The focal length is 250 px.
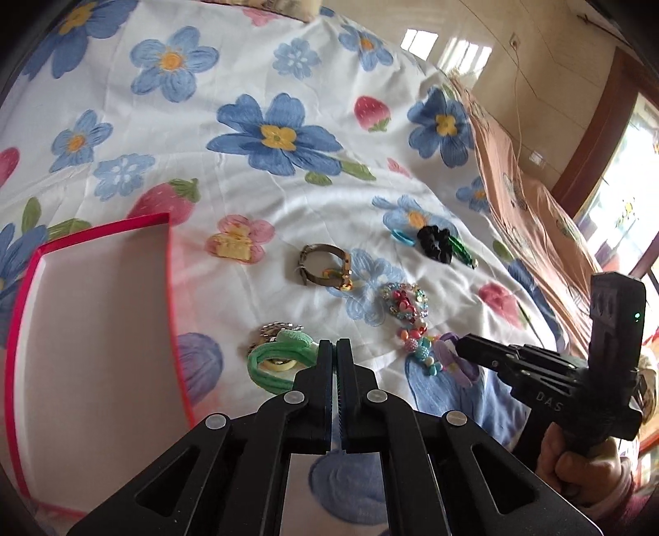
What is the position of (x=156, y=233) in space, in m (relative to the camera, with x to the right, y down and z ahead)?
(-0.205, -0.057, 0.239)

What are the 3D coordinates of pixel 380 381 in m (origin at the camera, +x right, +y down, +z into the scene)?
(0.039, 0.084, 0.204)

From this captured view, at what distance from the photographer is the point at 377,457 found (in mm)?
147

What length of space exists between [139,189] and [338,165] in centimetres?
37.2

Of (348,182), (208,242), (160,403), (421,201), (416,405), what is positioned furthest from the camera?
(421,201)

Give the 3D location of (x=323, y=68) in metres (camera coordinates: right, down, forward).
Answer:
(-0.024, -0.501, 0.442)

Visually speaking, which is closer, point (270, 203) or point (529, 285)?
point (270, 203)

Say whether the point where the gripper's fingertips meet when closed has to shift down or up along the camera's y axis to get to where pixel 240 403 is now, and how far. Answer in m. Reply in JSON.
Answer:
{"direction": "down", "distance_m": 0.053}

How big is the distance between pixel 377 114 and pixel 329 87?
15.8cm

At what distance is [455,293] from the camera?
33.1cm

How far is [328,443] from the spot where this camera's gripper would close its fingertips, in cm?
6.7

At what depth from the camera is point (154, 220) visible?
0.775ft

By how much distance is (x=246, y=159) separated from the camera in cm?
39.0

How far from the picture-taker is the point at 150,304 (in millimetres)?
190

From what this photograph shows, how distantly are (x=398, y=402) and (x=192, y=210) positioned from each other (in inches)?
12.47

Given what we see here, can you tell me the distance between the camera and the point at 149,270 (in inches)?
8.36

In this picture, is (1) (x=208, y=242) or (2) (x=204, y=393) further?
(1) (x=208, y=242)

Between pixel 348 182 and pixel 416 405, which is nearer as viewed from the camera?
pixel 416 405

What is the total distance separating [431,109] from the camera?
0.608m

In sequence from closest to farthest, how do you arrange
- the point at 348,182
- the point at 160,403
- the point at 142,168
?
the point at 160,403, the point at 142,168, the point at 348,182

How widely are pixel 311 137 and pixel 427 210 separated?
0.292m

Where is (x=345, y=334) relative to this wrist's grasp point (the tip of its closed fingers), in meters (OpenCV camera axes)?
(0.011, 0.014, 0.105)

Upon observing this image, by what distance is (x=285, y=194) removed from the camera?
345 millimetres

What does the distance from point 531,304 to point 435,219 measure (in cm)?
26.1

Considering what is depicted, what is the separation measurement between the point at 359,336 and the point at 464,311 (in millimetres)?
163

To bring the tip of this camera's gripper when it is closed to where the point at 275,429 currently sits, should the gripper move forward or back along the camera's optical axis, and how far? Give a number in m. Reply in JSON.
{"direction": "back", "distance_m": 0.069}

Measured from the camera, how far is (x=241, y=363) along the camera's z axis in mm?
187
